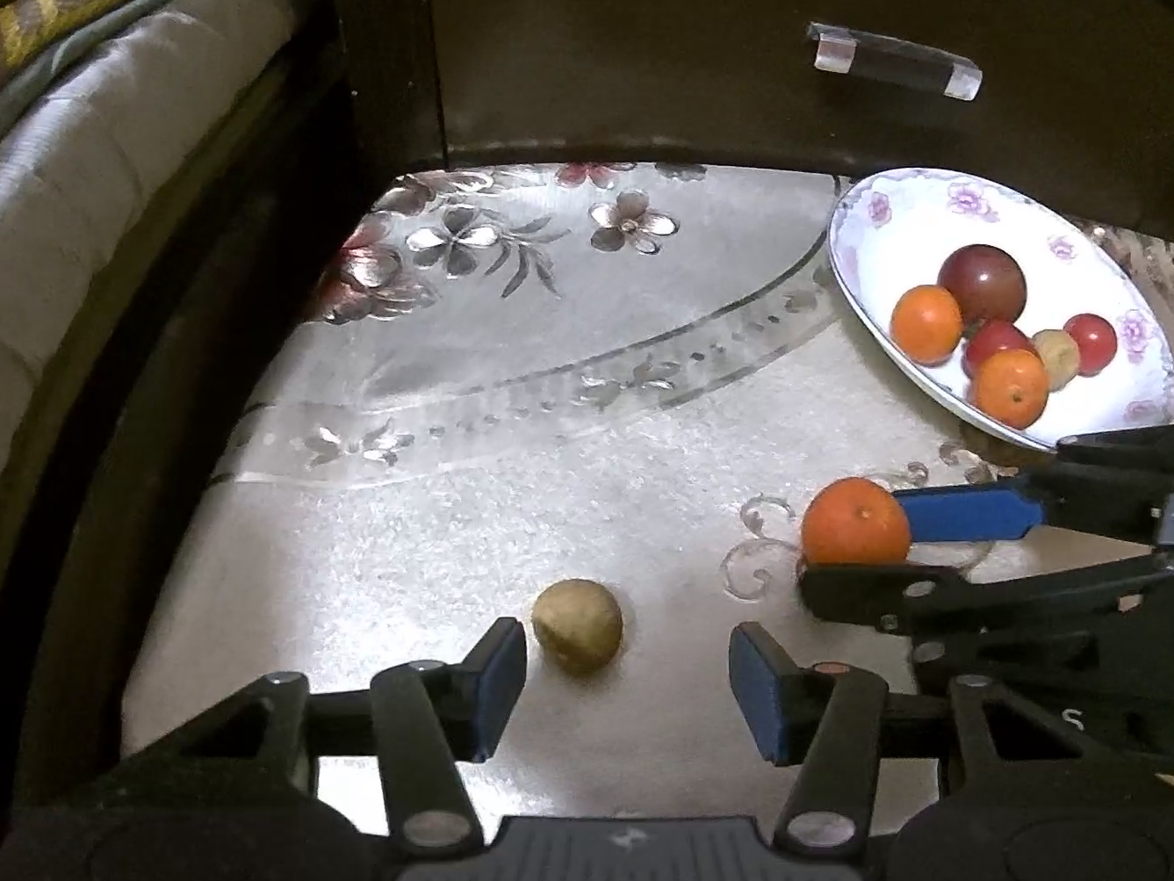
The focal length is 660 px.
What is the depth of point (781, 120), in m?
0.29
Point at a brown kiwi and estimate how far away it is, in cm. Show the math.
Location: (576, 625)
Opposite edges: (544, 590), (613, 659)
Apparent size = √((613 - 544)² + (659 - 590)²) = 98 px
True size ≈ 2.7 cm
Distance = focal length · true size / apparent size = 660 · 2.7 / 98 = 18.2 cm
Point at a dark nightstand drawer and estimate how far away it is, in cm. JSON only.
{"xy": [666, 31], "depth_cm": 25.4}
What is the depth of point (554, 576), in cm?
20.1
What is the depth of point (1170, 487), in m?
0.13
